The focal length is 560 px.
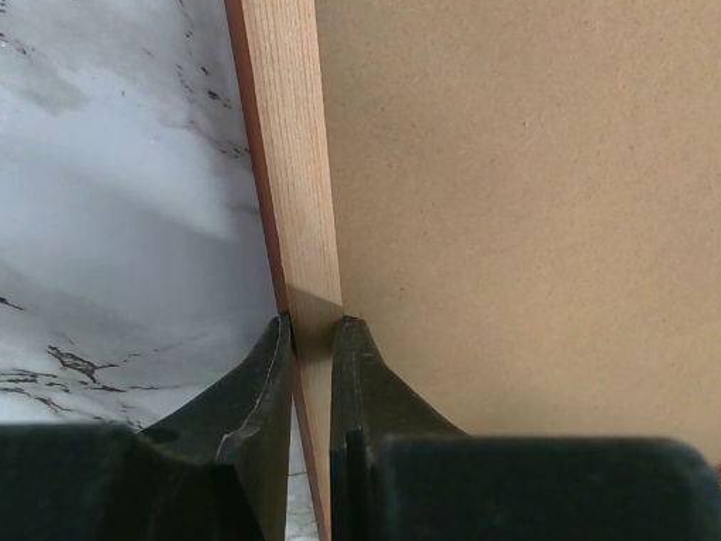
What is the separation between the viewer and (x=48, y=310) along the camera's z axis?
135mm

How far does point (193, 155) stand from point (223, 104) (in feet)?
0.05

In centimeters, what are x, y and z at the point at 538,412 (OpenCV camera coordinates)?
(7.2, 5.7, 22.5)

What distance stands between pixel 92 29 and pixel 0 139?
3.0 cm

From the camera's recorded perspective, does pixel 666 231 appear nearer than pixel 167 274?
No

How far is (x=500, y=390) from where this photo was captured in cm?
20.8

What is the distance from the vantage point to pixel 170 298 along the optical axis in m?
0.15

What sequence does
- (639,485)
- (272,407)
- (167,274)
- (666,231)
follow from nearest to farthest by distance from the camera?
(639,485)
(272,407)
(167,274)
(666,231)

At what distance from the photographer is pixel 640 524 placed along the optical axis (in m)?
0.03

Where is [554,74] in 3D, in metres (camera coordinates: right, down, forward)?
(0.051, -0.052, 0.146)

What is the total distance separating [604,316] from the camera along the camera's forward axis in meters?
0.21

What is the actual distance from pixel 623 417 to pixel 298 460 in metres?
0.15

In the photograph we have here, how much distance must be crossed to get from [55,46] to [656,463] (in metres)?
0.12

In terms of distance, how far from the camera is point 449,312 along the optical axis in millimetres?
176

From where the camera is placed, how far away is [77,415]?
0.503ft

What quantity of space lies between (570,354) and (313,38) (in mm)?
155

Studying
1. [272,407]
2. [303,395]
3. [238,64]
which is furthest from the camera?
[303,395]

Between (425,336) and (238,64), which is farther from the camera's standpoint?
(425,336)

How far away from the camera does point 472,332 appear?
185 mm

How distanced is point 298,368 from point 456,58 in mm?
93

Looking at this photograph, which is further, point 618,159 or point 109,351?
point 618,159

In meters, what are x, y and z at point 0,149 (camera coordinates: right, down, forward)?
(-0.076, -0.025, 0.113)

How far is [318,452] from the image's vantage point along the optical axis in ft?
0.60
